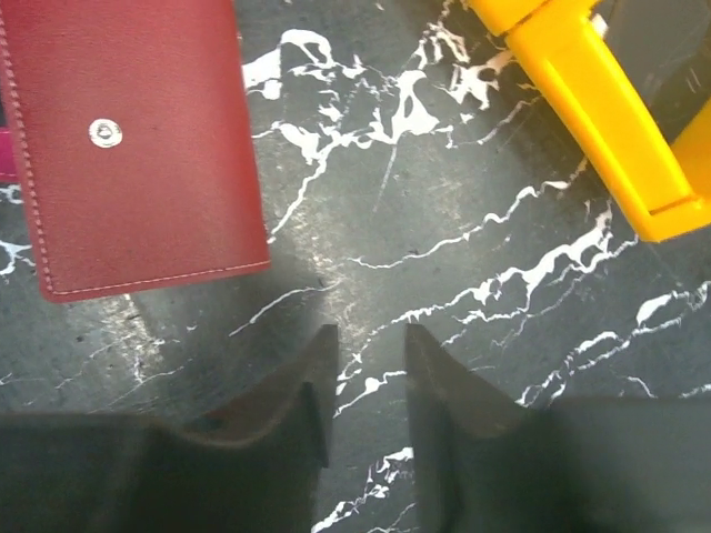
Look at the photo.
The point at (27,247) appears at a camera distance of 18.0 cm.
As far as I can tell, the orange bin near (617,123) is 19.5 cm from the camera.
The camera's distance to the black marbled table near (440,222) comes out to 22.2 cm.
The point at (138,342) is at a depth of 19.3 cm.
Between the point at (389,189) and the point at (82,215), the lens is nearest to the point at (82,215).
